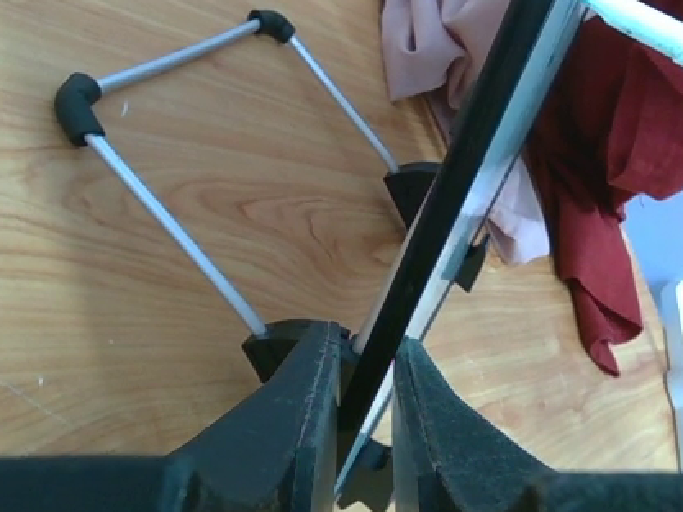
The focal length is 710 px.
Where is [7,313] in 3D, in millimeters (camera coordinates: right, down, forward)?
(-86, 15, 186)

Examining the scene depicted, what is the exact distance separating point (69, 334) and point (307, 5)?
0.250 m

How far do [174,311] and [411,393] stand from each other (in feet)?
0.460

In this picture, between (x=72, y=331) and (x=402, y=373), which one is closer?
(x=402, y=373)

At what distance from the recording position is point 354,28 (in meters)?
0.422

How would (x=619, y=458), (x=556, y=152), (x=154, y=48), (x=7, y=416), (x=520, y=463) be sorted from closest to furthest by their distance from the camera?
(x=520, y=463), (x=7, y=416), (x=154, y=48), (x=619, y=458), (x=556, y=152)

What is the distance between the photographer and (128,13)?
26.8 cm

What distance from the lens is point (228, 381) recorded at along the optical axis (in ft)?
0.774

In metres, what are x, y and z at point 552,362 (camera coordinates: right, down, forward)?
(0.142, 0.071, 0.467)

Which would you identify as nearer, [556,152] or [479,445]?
[479,445]

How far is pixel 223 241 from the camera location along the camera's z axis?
0.261 meters

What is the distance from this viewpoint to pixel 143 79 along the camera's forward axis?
0.261m

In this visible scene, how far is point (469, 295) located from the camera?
0.404 m

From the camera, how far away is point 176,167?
10.10 inches

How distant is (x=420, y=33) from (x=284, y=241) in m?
0.200

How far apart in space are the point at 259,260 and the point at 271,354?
0.061 meters

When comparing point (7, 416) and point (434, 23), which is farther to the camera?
point (434, 23)

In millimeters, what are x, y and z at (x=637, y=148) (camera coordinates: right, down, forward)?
(170, -62, 399)

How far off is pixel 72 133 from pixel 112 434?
93 mm

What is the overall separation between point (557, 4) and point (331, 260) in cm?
21.5

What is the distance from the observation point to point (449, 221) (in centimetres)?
11.6

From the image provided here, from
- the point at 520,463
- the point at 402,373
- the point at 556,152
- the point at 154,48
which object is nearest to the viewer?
the point at 520,463

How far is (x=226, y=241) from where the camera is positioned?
0.863ft
